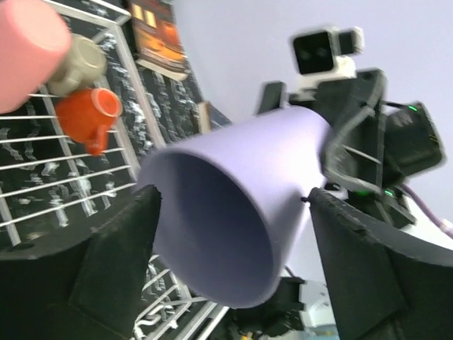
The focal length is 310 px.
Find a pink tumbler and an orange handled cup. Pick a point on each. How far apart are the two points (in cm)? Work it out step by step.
Pink tumbler: pixel (22, 52), depth: about 25.2 cm
Orange handled cup: pixel (87, 119), depth: about 35.6 cm
Offset in the image plane: about 4.4 cm
Depth offset = 35.6 - 25.2 = 10.4 cm
Distance = sqrt(offset in the image plane^2 + depth offset^2) = sqrt(4.4^2 + 10.4^2) = 11.3 cm
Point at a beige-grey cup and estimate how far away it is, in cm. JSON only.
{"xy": [77, 64], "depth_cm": 35.4}
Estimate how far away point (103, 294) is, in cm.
8.5
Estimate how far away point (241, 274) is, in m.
0.161
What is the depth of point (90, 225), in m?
0.092
